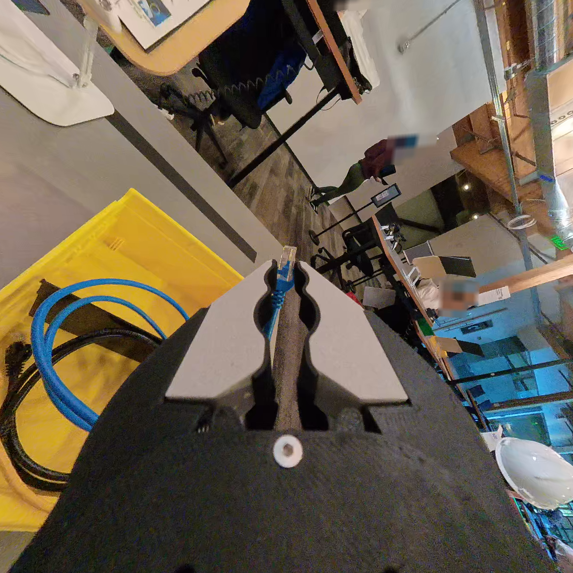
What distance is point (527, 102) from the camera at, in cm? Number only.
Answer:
257.1
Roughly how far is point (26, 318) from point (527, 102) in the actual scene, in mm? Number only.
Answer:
4181
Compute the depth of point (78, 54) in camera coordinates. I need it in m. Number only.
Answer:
0.453
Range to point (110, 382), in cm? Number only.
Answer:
27.8
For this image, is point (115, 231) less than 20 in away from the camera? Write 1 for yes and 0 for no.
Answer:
1
